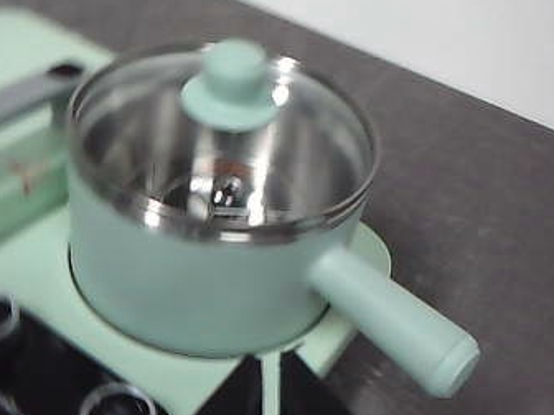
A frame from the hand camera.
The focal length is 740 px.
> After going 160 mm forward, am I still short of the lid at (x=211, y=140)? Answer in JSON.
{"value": true}
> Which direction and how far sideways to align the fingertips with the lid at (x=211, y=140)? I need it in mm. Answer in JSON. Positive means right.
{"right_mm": -29}
